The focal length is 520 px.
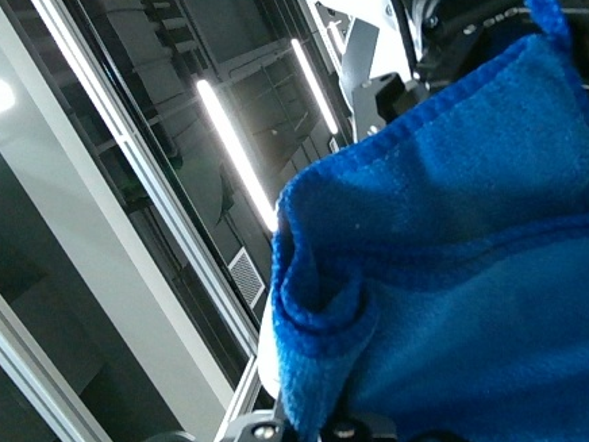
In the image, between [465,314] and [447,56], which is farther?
[447,56]

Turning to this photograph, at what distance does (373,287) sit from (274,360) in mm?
35

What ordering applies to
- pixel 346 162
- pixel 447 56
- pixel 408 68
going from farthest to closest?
pixel 408 68
pixel 447 56
pixel 346 162

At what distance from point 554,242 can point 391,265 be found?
54 mm

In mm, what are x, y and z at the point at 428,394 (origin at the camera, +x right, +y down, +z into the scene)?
(42, 53, 160)

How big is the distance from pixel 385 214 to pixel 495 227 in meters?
0.036

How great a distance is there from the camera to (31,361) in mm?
892

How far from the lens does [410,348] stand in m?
0.155

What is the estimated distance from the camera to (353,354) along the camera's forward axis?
13.8cm

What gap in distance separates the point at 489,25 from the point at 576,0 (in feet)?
0.190

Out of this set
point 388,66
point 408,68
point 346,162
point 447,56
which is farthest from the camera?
point 388,66

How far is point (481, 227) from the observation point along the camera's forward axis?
0.159 metres

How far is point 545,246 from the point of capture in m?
0.157

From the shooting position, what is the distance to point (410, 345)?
0.155 m

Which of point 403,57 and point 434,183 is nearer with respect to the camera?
point 434,183

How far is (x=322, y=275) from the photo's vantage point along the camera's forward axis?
150mm

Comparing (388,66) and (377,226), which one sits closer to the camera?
(377,226)

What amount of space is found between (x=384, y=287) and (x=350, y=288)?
14mm

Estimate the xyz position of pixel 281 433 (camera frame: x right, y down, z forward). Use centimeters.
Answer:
(-0.3, 4.8, 12.0)

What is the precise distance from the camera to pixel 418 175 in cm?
15.4

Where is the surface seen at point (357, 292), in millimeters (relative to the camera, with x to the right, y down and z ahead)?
(17, 20, 144)

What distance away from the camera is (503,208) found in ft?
0.519

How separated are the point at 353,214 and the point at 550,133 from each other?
0.215 feet
